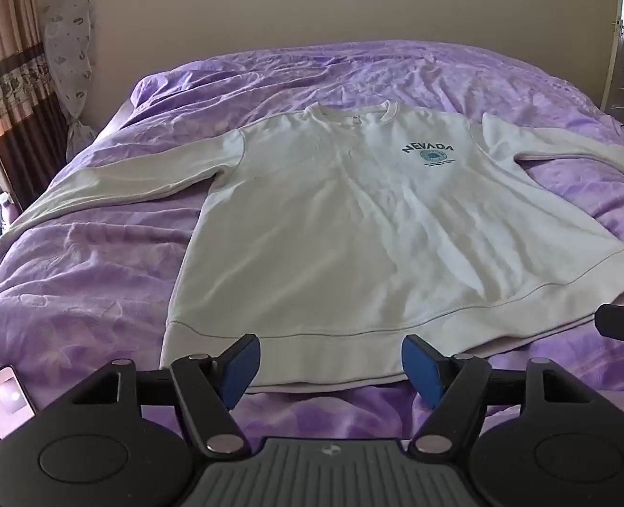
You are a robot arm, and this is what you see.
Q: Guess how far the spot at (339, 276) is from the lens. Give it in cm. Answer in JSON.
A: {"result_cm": 33.7}
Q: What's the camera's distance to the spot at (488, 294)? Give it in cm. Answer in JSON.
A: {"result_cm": 28.9}
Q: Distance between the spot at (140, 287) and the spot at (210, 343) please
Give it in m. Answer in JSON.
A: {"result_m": 0.115}
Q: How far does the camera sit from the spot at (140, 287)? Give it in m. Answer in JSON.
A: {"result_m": 0.310}
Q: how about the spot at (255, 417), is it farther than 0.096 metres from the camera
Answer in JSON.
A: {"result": true}
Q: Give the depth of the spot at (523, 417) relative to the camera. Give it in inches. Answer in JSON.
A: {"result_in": 2.3}
